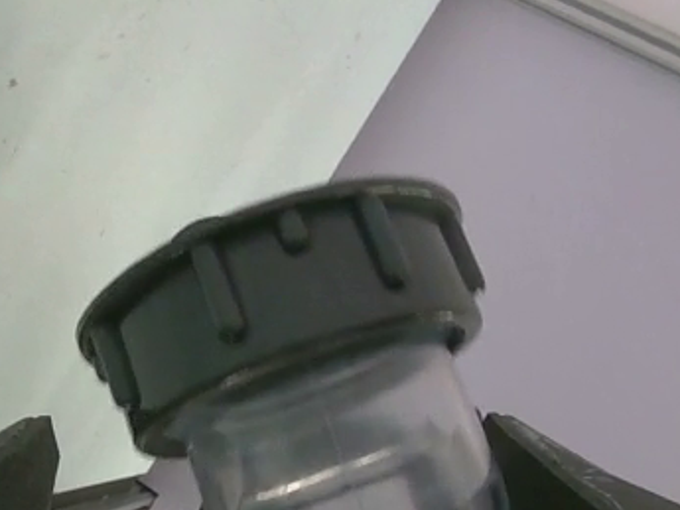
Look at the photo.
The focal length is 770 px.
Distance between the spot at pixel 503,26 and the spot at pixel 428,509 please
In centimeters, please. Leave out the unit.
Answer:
90
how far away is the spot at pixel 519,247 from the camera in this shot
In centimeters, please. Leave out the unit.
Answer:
89
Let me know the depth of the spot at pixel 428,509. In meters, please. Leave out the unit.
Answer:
0.12
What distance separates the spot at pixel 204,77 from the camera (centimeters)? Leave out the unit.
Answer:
47
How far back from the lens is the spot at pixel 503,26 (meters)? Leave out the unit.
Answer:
0.95
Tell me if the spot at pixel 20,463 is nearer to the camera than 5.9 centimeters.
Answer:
nope
